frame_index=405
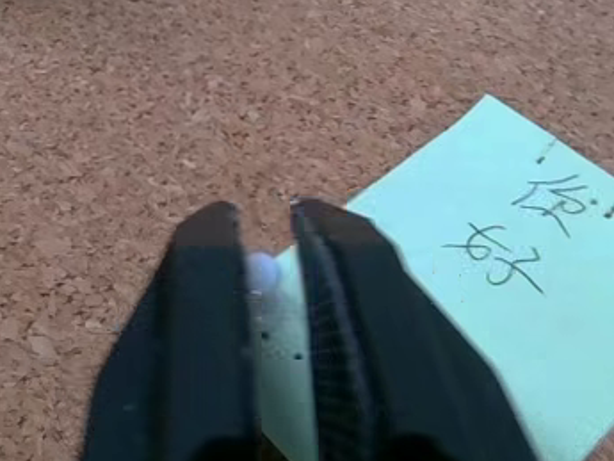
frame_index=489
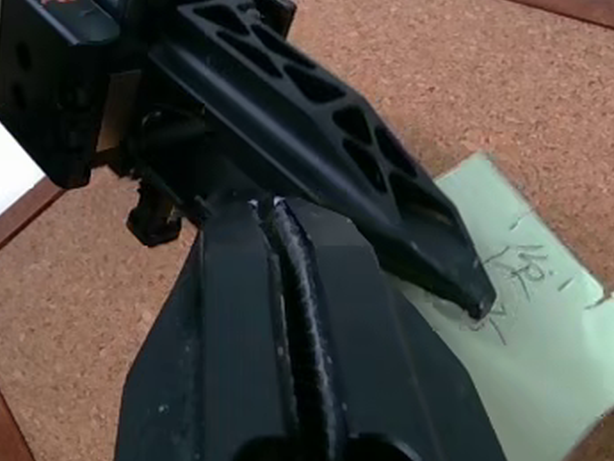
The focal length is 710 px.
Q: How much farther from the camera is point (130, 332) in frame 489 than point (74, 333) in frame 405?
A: 15.3 centimetres
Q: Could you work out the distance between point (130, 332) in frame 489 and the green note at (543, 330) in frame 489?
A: roughly 17.2 centimetres
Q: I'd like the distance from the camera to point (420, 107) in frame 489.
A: roughly 27.6 centimetres
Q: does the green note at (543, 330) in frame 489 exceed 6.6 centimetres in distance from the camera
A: yes
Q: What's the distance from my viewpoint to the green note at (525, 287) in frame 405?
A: roughly 12.0 centimetres
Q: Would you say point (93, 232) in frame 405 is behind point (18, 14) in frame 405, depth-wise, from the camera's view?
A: no
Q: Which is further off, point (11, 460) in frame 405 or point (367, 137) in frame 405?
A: point (367, 137) in frame 405
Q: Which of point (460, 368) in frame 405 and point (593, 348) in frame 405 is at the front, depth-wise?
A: point (460, 368) in frame 405
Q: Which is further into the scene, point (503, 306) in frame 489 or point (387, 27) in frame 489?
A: point (387, 27) in frame 489
